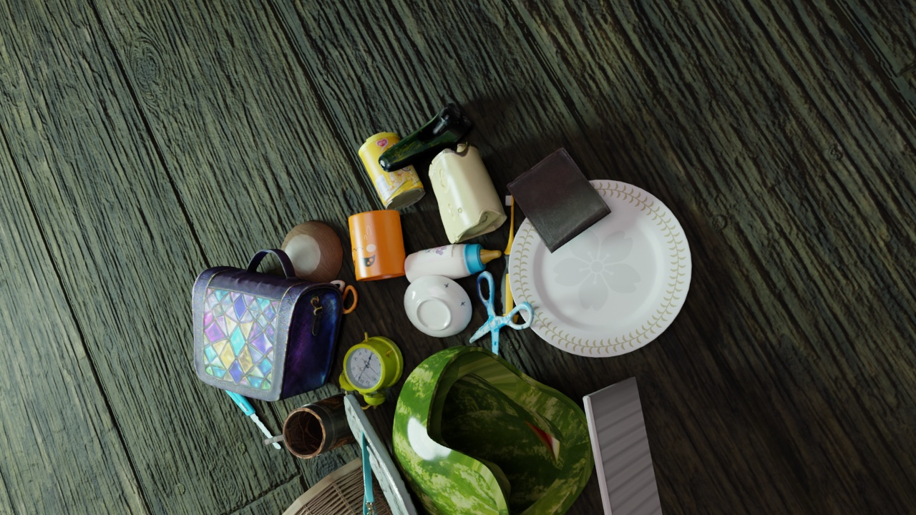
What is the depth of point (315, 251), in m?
1.052
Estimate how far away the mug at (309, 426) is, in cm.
100.9
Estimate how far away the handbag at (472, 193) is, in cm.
92.3
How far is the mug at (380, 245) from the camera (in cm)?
100.7
